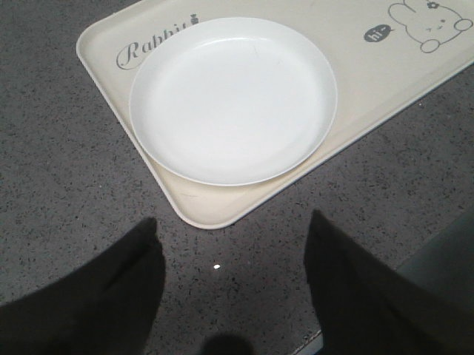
Q1. If this photo were printed and then turned round through a full circle, which side would the tray near (389,53) be on, left or right?
A1. Right

Q2. Is the part of the tray near (389,53) lost if only the left half of the frame is kept?
A2. Yes

